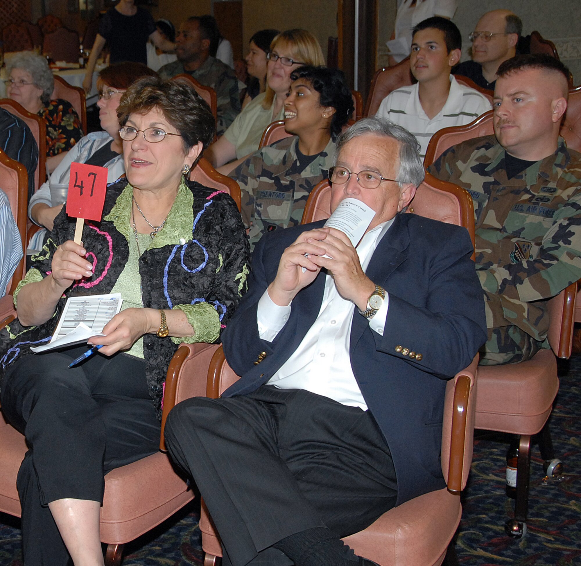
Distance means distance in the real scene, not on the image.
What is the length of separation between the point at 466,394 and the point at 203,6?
11.4 meters

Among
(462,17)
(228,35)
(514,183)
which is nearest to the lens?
(514,183)

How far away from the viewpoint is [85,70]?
7621 millimetres

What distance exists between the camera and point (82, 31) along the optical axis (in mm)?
12539

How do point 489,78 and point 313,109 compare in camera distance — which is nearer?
point 313,109

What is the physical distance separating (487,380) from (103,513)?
1.24 meters

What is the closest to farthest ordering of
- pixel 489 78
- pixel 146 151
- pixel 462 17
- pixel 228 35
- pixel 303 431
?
pixel 303 431 < pixel 146 151 < pixel 489 78 < pixel 462 17 < pixel 228 35

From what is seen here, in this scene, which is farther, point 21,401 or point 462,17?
point 462,17

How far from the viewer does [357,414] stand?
164 cm

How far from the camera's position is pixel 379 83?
4.17m

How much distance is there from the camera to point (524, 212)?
2.32m

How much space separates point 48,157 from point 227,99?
4.97 feet

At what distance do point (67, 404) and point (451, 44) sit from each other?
309 cm

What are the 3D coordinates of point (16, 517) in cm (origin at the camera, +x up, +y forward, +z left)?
(-84, 230, 98)

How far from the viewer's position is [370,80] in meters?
6.20

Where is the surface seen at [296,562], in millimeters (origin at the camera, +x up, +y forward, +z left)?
(-601, 1395, -13)

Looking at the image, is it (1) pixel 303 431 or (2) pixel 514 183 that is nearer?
(1) pixel 303 431

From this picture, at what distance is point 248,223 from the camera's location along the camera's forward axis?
115 inches

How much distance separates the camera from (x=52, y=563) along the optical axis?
5.19ft

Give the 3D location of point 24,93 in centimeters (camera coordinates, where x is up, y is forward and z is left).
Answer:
(126, 431, 177)

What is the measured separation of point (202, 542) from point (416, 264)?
36.3 inches

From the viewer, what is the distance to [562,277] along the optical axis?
2.12 metres

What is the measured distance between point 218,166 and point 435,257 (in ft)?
7.93
